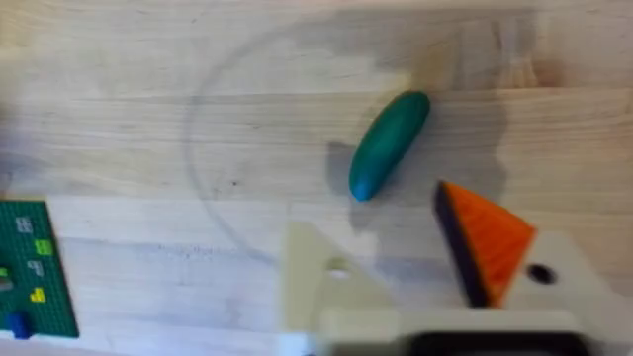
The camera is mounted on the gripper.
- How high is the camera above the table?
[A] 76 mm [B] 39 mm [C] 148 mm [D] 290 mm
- D
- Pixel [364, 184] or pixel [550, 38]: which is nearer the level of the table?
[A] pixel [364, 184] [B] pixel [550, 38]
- B
